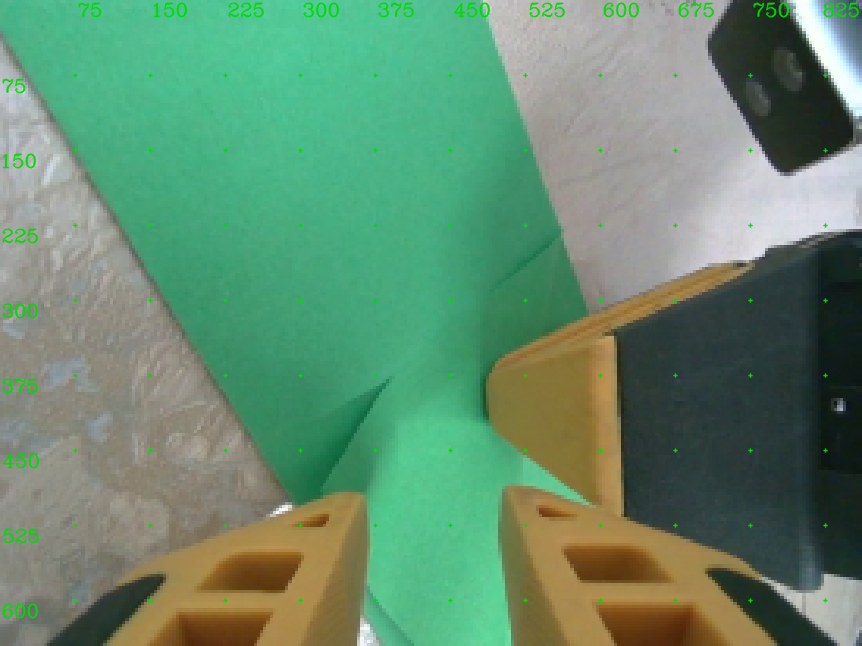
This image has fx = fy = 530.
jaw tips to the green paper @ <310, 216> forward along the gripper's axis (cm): 3
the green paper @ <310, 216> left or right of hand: left
